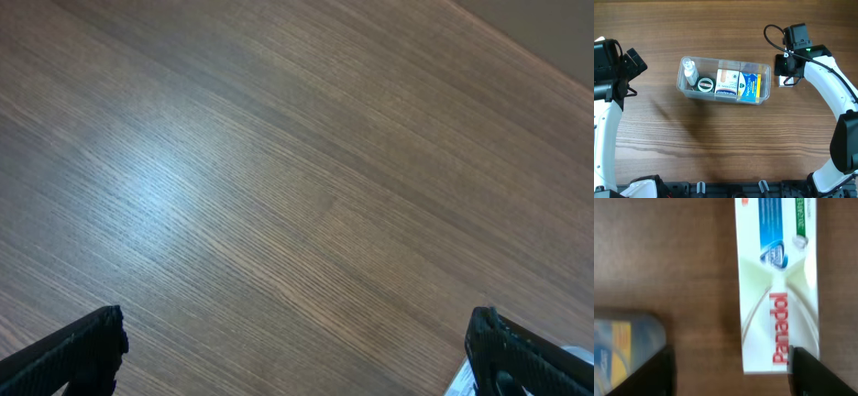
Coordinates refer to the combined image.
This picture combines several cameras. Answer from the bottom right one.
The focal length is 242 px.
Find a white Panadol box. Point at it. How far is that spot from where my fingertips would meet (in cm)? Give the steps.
Where the fingertips would meet: pixel (738, 356), depth ≈ 9.5 cm
White Panadol box: pixel (777, 276), depth ≈ 15.9 cm
Forward = object depth - fingertip depth = 15.9 - 9.5 = 6.4 cm
Right of the fingertips ≈ 2.6 cm
Down from the fingertips ≈ -2.9 cm
Distance = sqrt(forward^2 + right^2 + down^2) = sqrt(6.4^2 + 2.6^2 + (-2.9)^2) = 7.5 cm
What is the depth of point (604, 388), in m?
0.157
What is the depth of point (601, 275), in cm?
18.3
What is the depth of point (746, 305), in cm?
16.0
